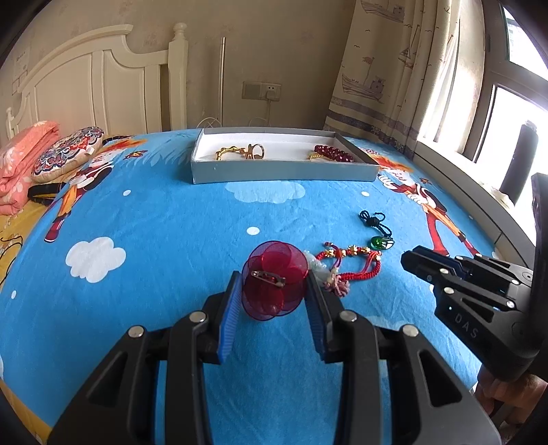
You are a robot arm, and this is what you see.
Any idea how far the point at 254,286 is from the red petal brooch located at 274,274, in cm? 1.3 cm.
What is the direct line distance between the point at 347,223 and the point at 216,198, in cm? 15.6 cm.
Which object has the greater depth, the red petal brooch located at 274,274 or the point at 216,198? The point at 216,198.
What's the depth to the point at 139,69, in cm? 59.8 cm.
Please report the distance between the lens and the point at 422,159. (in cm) 44.3 cm.
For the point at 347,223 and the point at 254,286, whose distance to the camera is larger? The point at 347,223.
